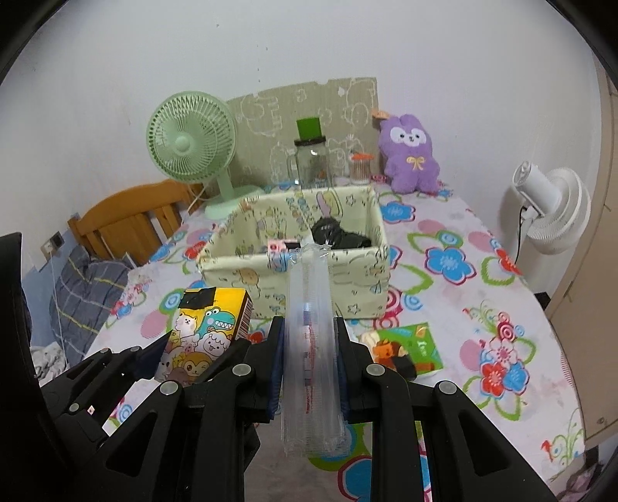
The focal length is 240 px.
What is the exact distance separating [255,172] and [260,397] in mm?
685

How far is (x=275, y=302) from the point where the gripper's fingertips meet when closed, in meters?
0.127

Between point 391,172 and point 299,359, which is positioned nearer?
point 299,359

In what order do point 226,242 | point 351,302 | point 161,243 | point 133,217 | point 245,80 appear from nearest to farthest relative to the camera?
point 351,302
point 226,242
point 245,80
point 133,217
point 161,243

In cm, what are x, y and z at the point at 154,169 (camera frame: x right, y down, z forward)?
(-52.7, -33.0, 65.1)

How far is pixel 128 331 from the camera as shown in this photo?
29.8 centimetres

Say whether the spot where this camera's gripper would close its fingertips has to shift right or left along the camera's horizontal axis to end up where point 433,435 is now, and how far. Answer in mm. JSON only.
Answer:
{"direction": "right", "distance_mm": 39}

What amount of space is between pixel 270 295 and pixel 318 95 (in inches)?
21.29

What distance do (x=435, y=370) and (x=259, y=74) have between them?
707mm

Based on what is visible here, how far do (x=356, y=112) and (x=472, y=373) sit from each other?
61.4 centimetres

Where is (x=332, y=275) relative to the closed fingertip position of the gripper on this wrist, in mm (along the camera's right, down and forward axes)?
(22, -26, 89)

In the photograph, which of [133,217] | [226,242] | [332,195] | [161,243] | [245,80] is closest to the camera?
[226,242]

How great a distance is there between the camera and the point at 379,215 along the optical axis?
24.0cm

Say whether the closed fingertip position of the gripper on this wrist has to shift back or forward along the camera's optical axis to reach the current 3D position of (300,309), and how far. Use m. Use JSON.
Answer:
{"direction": "back", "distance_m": 0.018}

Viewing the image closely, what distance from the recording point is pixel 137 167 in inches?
25.41

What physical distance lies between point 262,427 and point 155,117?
566 millimetres

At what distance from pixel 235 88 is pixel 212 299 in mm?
626

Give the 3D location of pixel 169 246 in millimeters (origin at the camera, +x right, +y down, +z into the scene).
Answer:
(-324, -44, 492)

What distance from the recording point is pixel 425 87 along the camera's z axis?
1.439ft

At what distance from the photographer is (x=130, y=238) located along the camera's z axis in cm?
82.0

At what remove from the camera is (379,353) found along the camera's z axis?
191mm

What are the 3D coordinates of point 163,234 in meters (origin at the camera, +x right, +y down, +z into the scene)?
(-0.572, -0.119, 0.823)

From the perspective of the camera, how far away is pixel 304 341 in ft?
0.333

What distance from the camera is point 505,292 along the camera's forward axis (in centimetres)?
23.6

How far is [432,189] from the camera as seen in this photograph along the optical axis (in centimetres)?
47.6

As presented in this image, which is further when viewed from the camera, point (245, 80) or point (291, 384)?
point (245, 80)

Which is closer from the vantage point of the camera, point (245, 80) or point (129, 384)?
point (129, 384)
